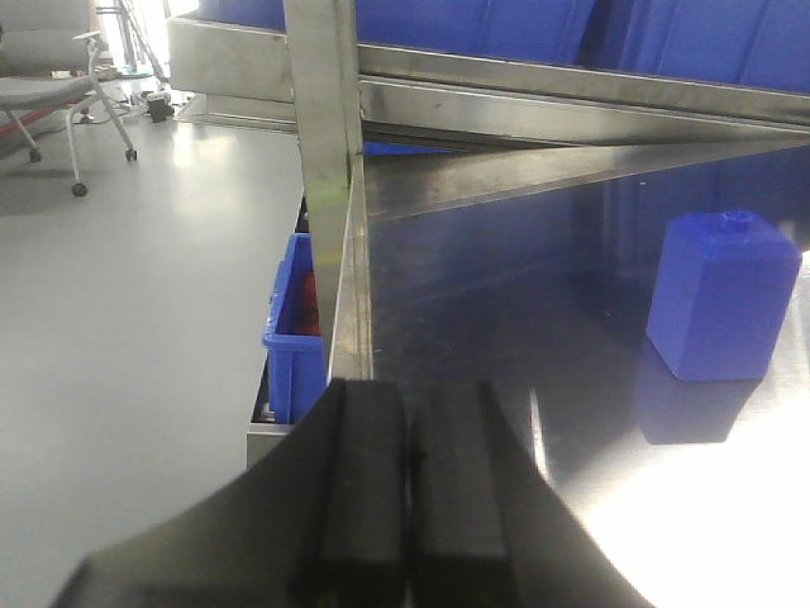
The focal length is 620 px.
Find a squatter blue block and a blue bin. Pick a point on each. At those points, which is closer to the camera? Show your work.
Squatter blue block: pixel (729, 266), depth ≈ 26.8 cm
Blue bin: pixel (296, 364), depth ≈ 90.1 cm
Depths: 26.8 < 90.1
Closer: squatter blue block
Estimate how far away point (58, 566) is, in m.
1.132
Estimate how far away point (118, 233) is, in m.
2.410
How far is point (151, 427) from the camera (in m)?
1.456
